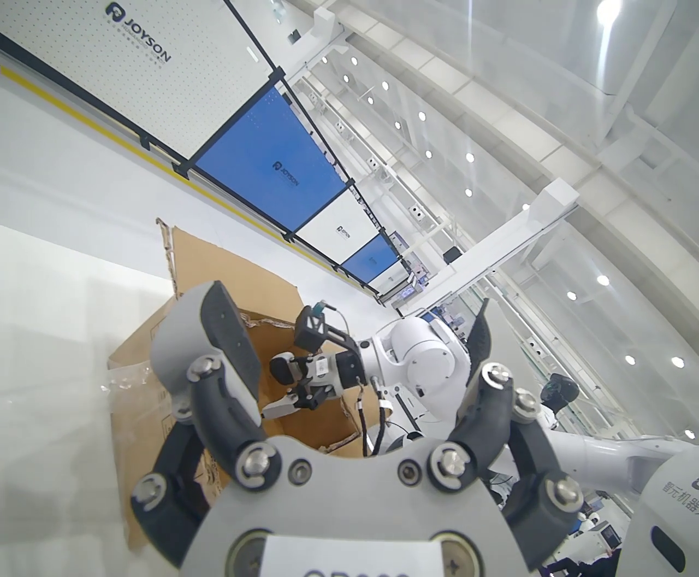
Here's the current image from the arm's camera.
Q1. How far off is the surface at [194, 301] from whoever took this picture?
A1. 9.2 centimeters

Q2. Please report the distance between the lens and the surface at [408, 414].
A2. 306.6 centimeters

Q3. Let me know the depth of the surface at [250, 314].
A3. 43.2 centimeters

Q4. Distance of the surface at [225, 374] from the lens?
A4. 7.5 centimeters

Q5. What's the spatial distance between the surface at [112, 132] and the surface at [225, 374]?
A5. 251.0 centimeters

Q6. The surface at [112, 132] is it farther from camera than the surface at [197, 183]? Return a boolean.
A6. False

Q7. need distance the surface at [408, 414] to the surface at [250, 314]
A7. 311.6 centimeters

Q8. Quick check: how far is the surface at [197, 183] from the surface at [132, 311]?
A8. 229.4 centimeters

